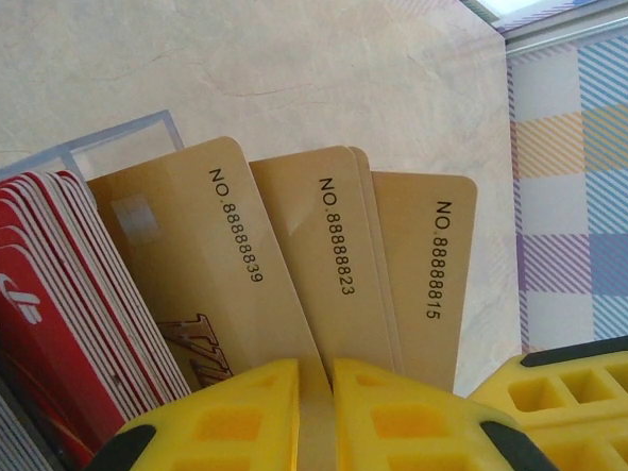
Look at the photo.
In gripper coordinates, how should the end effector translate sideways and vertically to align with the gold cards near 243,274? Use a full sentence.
The in-plane displacement from the gripper axis to the gold cards near 243,274 amounts to 0.6 inches left and 1.0 inches up.
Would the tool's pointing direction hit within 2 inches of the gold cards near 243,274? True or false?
true
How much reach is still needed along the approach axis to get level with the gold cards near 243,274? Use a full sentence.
Depth-wise, along the approach, the gold cards near 243,274 lie in front of the fingers by 0.2 inches.
